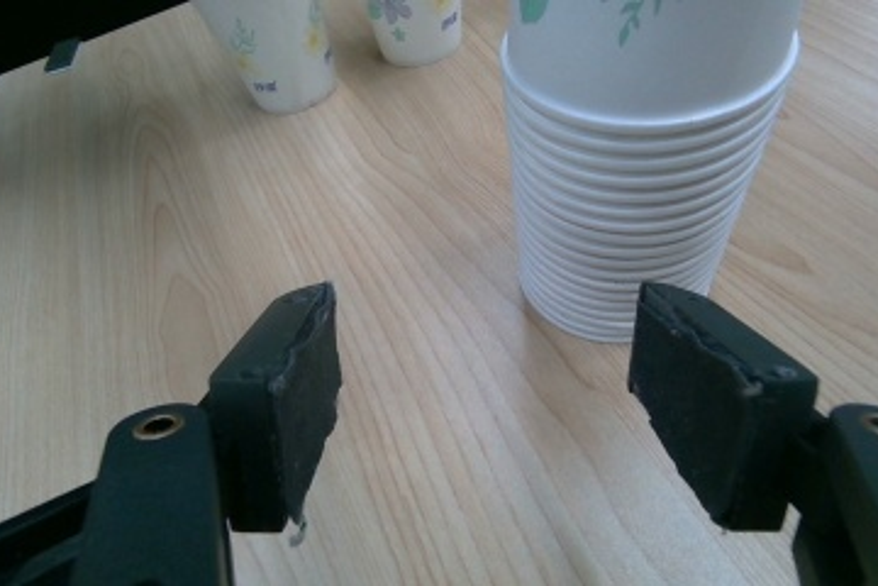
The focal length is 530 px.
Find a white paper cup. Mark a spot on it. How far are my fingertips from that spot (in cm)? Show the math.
Where the fingertips would meet: pixel (484, 323), depth ≈ 11.2 cm
White paper cup: pixel (415, 25), depth ≈ 30.2 cm
Ahead = object depth − fingertip depth = 30.2 − 11.2 = 19.0 cm
Right of the fingertips ≈ -2.4 cm
Down from the fingertips ≈ -15.9 cm
Distance = √(ahead² + right² + down²) = √(19.0² + (-2.4)² + (-15.9)²) = 24.9 cm
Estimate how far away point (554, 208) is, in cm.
15.0
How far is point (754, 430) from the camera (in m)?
0.067
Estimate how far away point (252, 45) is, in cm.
28.1
